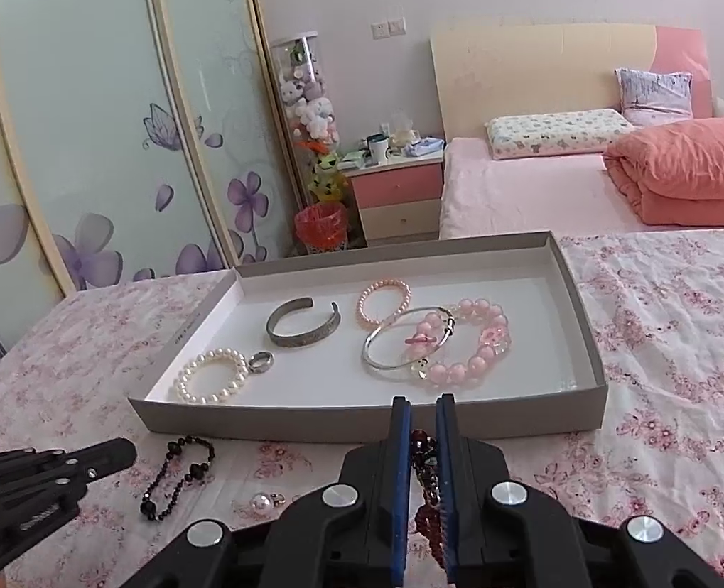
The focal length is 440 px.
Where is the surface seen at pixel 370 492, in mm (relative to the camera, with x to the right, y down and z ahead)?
(1, 38, 79)

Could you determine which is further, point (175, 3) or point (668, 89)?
point (668, 89)

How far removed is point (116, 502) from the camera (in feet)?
0.815

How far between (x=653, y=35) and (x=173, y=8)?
2213 mm

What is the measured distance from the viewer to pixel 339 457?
250mm

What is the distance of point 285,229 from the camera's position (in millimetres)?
2310

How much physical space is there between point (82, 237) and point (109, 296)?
66.3cm

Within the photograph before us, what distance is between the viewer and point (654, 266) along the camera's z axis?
0.334 m

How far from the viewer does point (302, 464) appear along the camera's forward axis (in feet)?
0.826

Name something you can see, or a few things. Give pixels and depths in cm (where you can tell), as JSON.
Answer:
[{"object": "silver bangle", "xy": [407, 346]}, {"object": "grey tray", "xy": [368, 425], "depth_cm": 24.0}, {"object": "wardrobe", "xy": [69, 73]}, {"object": "metal cuff", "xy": [304, 323], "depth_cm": 38.6}, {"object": "dark red bead strand", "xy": [428, 488]}, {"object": "nightstand", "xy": [400, 190], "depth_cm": 201.2}]

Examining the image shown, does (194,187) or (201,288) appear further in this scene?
(194,187)

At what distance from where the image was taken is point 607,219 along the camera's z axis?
1.082 meters

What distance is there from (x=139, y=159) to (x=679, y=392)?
5.117ft

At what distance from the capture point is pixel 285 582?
0.176ft

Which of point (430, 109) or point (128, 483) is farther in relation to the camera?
point (430, 109)

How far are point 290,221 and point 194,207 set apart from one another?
2.674ft

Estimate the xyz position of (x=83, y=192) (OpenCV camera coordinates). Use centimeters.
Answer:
(-83.4, -29.4, 108.3)

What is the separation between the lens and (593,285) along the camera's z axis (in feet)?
1.091
